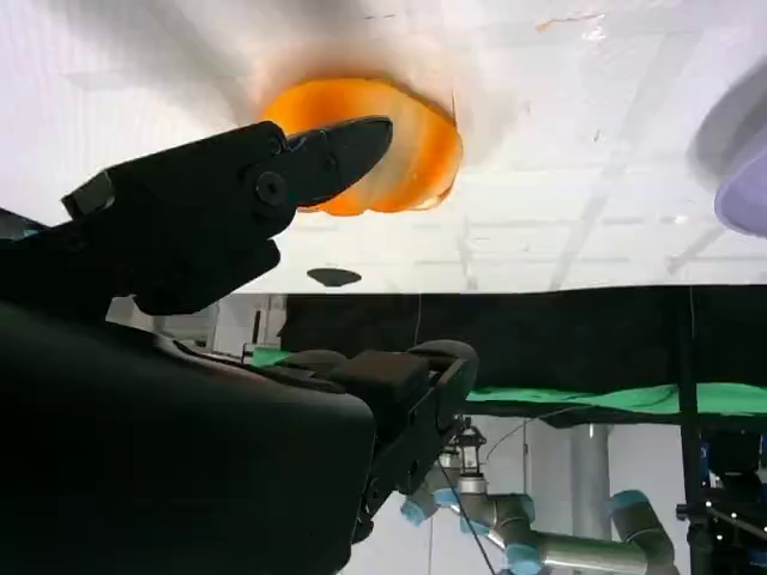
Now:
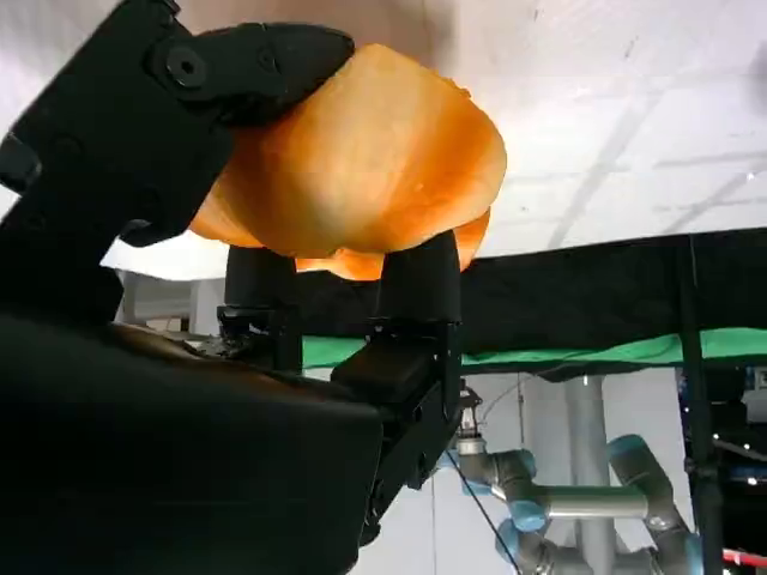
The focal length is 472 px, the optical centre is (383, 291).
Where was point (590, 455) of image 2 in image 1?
[592, 510]
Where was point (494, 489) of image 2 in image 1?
[492, 533]
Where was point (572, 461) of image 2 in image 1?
[573, 515]
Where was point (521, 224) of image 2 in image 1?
[525, 265]
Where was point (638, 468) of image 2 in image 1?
[639, 525]
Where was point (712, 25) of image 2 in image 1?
[650, 126]
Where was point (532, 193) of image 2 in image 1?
[532, 238]
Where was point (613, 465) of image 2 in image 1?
[614, 520]
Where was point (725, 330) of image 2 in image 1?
[721, 384]
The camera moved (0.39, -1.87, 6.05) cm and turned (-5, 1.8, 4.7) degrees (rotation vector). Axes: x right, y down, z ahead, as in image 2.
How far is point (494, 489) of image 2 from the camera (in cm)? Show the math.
In image 1: (492, 533)
Lens distortion: small
Without the rotation = (492, 533) rotated by (5, -1.8, -4.7) degrees = (490, 473)
Shift in y = 473 - 489 = -16 px
Pixels from centre = 473 - 291 = 182 px
Depth = (focal length × move down - pixels from centre × move ahead) / shift = (472 × (-1.87) - 182 × 6.05) / (-16) = (-882.64 - 1101.1) / (-16) = -1983.74 / (-16) = 124.0 cm
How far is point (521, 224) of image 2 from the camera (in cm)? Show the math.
In image 1: (525, 265)
Lens distortion: small
Without the rotation = (525, 265) rotated by (5, -1.8, -4.7) degrees = (506, 213)
Shift in x = 506 - 521 = -15 px
Pixels from centre = 506 - 383 = 123 px
Depth = (focal length × move right - pixels from centre × move ahead) / shift = (472 × 0.39 - 123 × 6.05) / (-15) = (184.08 - 744.15) / (-15) = -560.07 / (-15) = 37.3 cm
